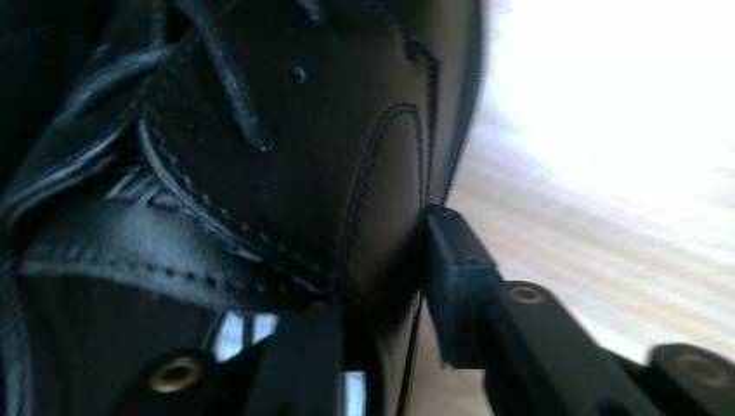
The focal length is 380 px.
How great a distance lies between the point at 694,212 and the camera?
5.43 inches

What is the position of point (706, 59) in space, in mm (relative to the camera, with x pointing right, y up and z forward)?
(123, 53, 135)

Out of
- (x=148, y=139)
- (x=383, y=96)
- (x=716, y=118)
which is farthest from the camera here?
(x=716, y=118)

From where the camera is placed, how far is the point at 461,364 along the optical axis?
7.4 centimetres

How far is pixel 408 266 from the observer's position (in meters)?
0.087

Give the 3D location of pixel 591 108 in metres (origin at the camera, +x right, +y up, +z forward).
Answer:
(0.086, 0.038, 0.143)

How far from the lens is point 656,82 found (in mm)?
139

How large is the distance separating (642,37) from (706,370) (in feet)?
0.436

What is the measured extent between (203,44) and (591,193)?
0.462 ft

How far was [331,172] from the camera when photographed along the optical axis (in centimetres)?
7.4

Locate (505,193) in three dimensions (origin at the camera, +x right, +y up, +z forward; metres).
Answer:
(0.055, 0.006, 0.150)

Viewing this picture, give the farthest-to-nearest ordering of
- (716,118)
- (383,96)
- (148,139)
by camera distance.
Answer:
(716,118) > (383,96) > (148,139)

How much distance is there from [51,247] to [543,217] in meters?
0.150

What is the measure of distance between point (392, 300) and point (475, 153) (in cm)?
9.1

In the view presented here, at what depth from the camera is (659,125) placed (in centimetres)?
13.9

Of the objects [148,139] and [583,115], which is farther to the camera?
[583,115]

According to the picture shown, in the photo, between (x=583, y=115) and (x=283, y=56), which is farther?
(x=583, y=115)

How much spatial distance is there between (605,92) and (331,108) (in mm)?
120

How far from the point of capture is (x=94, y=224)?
67 millimetres

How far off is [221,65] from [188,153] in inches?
0.76

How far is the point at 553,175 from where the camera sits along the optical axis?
14.7 centimetres

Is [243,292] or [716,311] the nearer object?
[243,292]

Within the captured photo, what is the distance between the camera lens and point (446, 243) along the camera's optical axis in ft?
0.263
